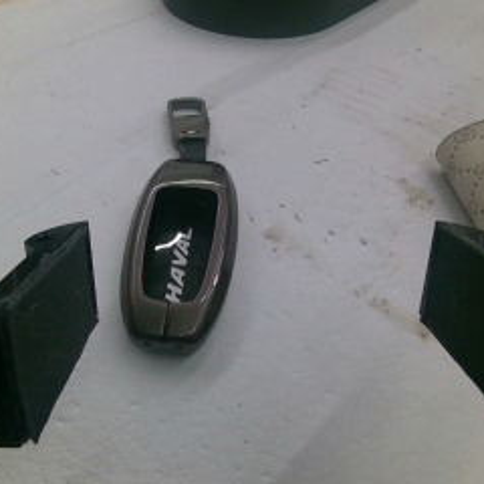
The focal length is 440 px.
The real width of the car key fob is roughly 3.9cm.
The range from the camera to the car key fob is 16.2cm.
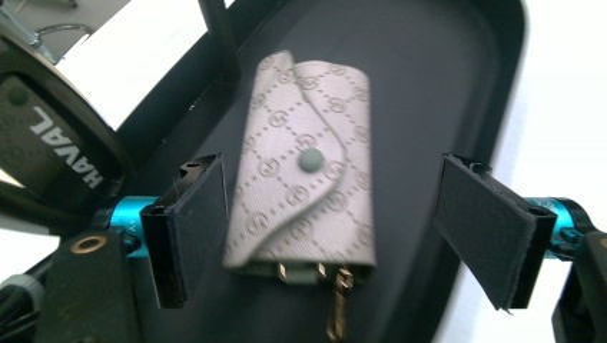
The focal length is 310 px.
The real width of the beige monogrammed snap-buttoned key pouch is roughly 5.6cm.
The range from the camera to the beige monogrammed snap-buttoned key pouch is 11.9cm.
